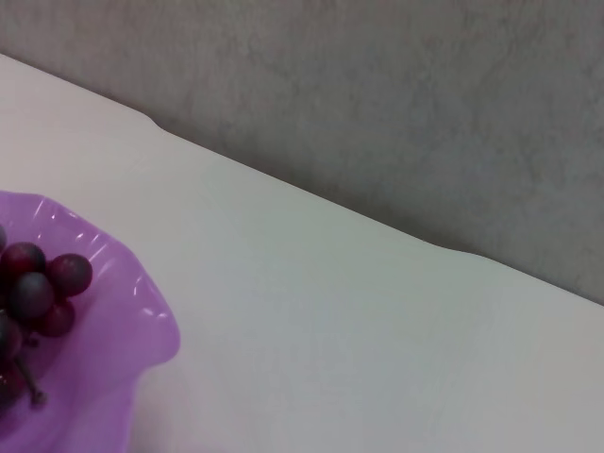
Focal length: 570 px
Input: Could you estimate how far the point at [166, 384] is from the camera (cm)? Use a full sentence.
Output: The distance between the lens and the point at [166, 384] is 27.3 centimeters.
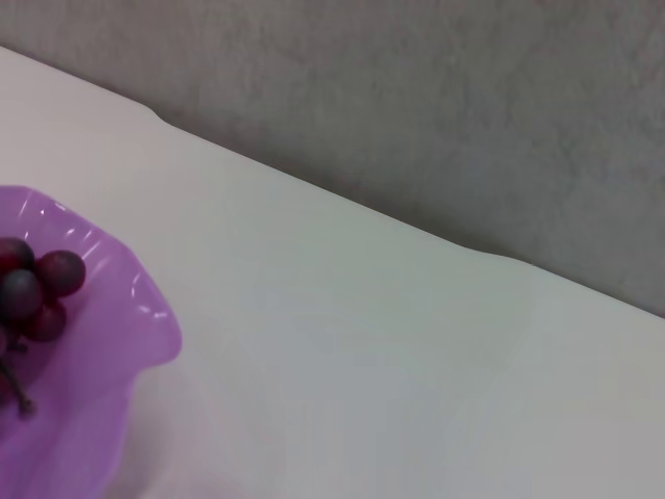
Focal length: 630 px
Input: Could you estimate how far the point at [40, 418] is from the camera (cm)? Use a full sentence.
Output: The distance between the lens and the point at [40, 418] is 23.3 centimeters.
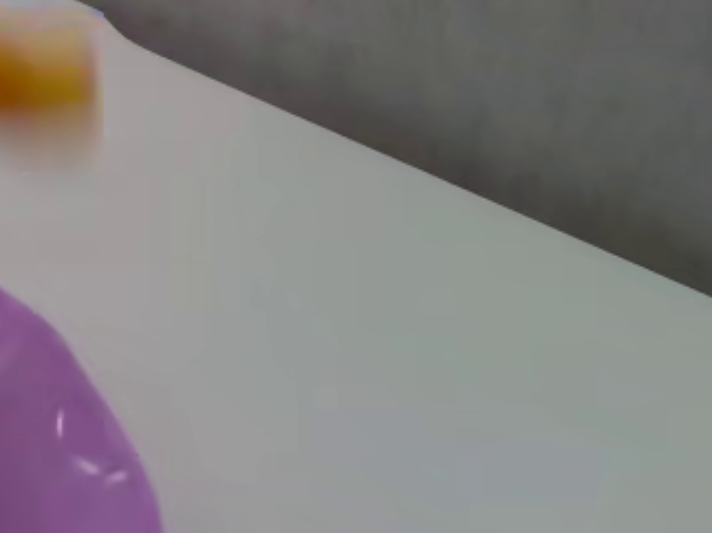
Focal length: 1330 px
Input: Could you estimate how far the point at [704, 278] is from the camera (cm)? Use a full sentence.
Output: The distance between the lens and the point at [704, 278] is 56.6 centimeters.
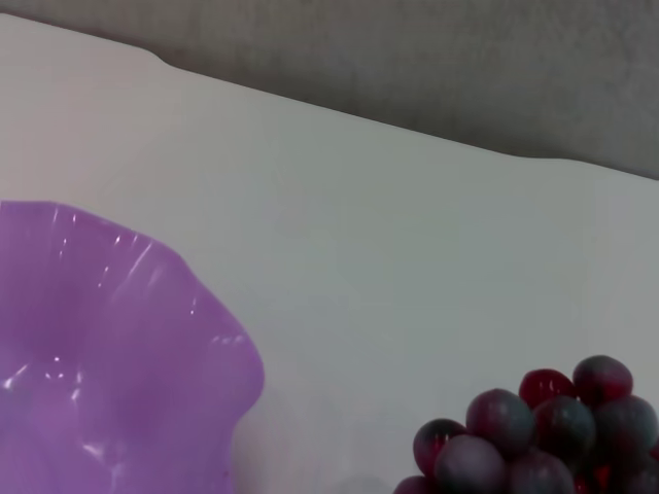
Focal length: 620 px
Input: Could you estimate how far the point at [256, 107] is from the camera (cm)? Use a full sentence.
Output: The distance between the lens and the point at [256, 107] is 51.9 centimeters.
